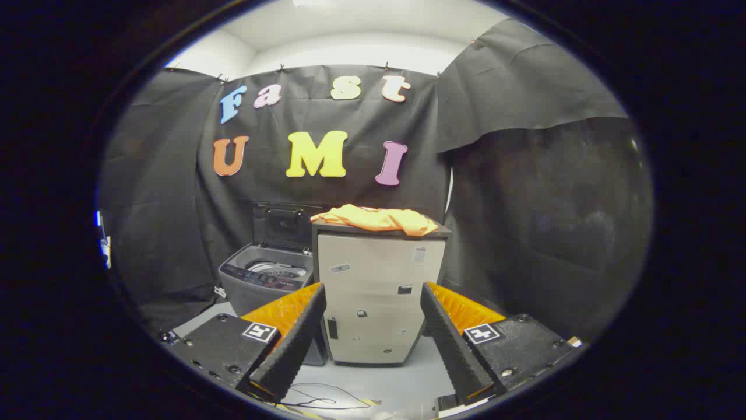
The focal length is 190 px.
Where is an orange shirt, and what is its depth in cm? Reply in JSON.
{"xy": [376, 220], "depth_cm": 52.8}
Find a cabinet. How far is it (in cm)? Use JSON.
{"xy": [376, 291], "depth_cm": 55.4}
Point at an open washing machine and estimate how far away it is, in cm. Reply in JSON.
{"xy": [271, 277], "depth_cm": 56.6}
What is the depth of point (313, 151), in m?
1.04
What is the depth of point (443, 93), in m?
0.88
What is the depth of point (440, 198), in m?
1.07
